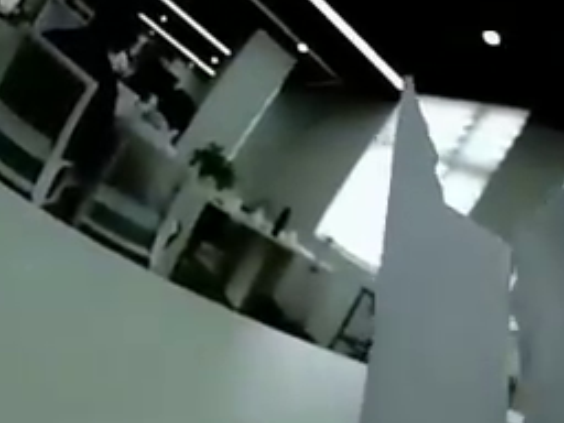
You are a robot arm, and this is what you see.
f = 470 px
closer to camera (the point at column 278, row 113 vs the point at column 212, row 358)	The point at column 212, row 358
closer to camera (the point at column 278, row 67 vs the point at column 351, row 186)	The point at column 351, row 186
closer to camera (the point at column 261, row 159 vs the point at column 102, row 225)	The point at column 102, row 225
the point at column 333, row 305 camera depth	4.1 m
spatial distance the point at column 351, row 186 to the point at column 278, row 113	3.1 m
